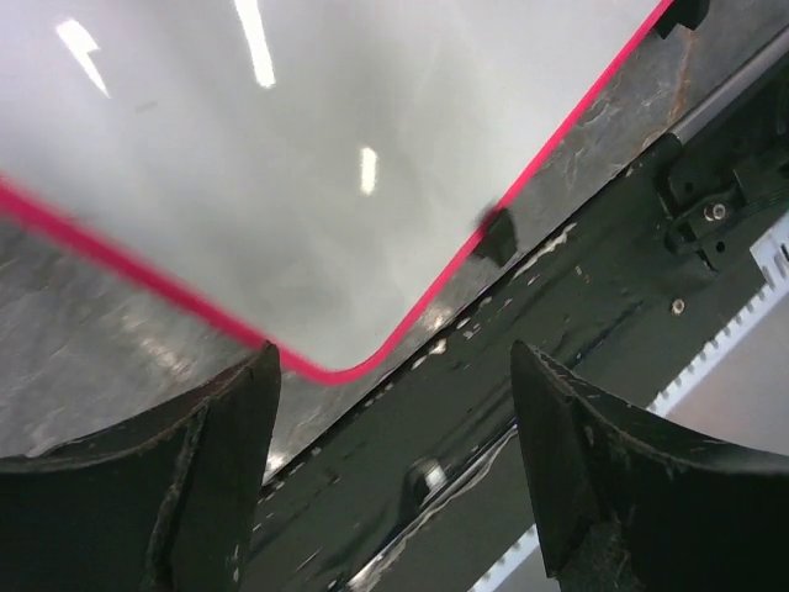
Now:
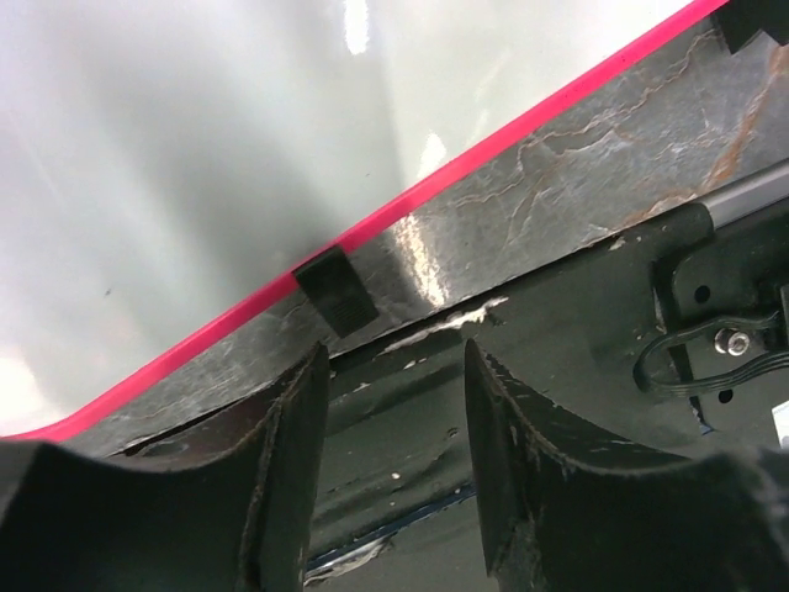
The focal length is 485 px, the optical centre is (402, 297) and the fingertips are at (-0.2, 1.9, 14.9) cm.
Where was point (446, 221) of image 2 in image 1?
[530, 185]
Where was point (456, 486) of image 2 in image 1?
[577, 353]
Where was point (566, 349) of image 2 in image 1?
[617, 247]
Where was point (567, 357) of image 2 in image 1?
[619, 251]
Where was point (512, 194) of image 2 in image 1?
[562, 159]
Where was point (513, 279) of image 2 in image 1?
[576, 210]
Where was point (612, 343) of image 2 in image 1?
[643, 235]
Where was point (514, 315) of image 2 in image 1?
[582, 233]
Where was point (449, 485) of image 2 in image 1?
[573, 352]
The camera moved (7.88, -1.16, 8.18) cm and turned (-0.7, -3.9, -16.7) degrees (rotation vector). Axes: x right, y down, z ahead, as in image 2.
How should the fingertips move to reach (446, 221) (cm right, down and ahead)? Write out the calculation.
In image 1: (530, 185)
Lens distortion: small
Without the rotation = (530, 185) rotated by (0.7, 3.9, 16.7) degrees = (595, 224)
Disparity in x = 595 − 446 = 149 px
Pixels from centre = 595 − 402 = 193 px
Depth = (focal length × move right − pixels from centre × move ahead) ÷ disparity = (485 × 7.88 − 193 × 8.18) ÷ 149 = (3821.8 − 1578.74) ÷ 149 = 2243.06 ÷ 149 = 15.1 cm
Right of the camera = (x − centre x) × depth ÷ focal length = (446 − 402) × 15.1 ÷ 485 = 1.4 cm
Down from the camera = (y − centre y) × depth ÷ focal length = (221 − 297) × 15.1 ÷ 485 = -2.4 cm
From the fingertips = (right, down, depth) − fingertips = (1.4, -2.4, 15.1) − (-0.2, 1.9, 14.9) = (1.6, -4.3, 0.2) cm
Would closing now pinch that exact spot? no
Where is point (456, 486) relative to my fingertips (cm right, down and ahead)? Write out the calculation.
In image 1: (577, 353)
Lens distortion: small
Without the rotation = (577, 353) rotated by (0.7, 3.9, 16.7) degrees = (591, 402)
Disparity in x = 591 − 456 = 135 px
Pixels from centre = 591 − 402 = 189 px
Depth = (focal length × move right − pixels from centre × move ahead) ÷ disparity = (485 × 7.88 − 189 × 8.18) ÷ 135 = (3821.8 − 1546.02) ÷ 135 = 2275.78 ÷ 135 = 16.9 cm
Right of the camera = (x − centre x) × depth ÷ focal length = (456 − 402) × 16.9 ÷ 485 = 1.9 cm
Down from the camera = (y − centre y) × depth ÷ focal length = (486 − 297) × 16.9 ÷ 485 = 6.6 cm
From the fingertips = (right, down, depth) − fingertips = (1.9, 6.6, 16.9) − (-0.2, 1.9, 14.9) = (2.1, 4.7, 2.0) cm
Would closing now pinch that exact spot? no
